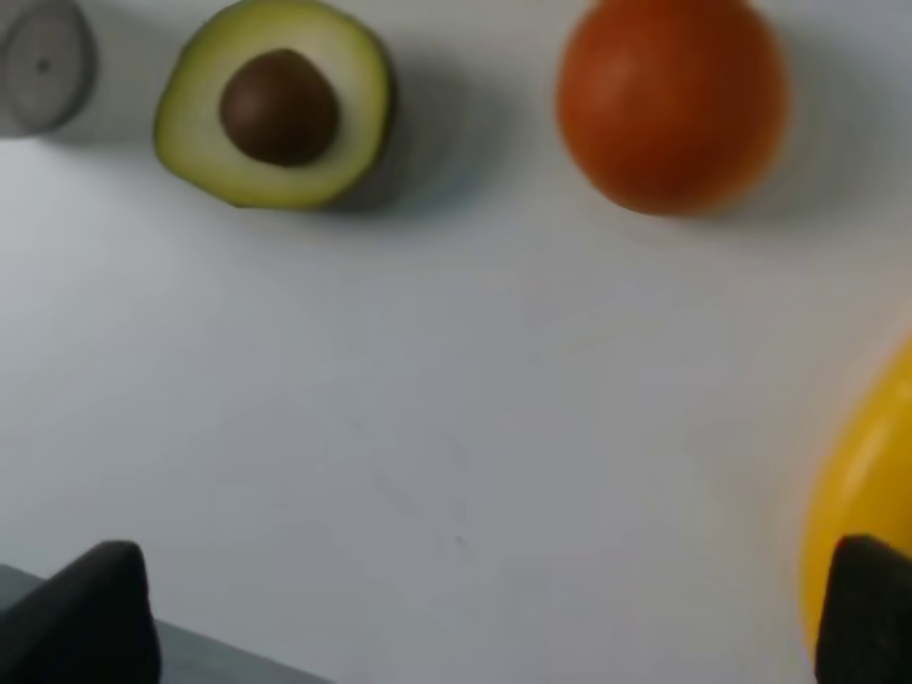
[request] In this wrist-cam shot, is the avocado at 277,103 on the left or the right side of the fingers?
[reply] left
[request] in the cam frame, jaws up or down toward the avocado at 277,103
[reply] up
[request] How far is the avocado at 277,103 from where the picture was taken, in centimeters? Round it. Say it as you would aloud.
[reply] twenty-seven centimetres
